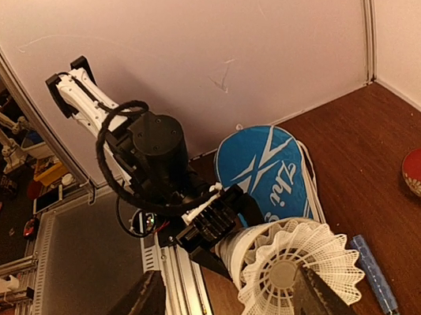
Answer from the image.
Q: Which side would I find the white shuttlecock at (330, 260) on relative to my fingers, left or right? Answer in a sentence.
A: Measured against the claw, the white shuttlecock at (330, 260) lies right.
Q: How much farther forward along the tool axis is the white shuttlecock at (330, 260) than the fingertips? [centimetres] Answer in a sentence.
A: The approach depth from the fingertips to the white shuttlecock at (330, 260) is about 4 cm.
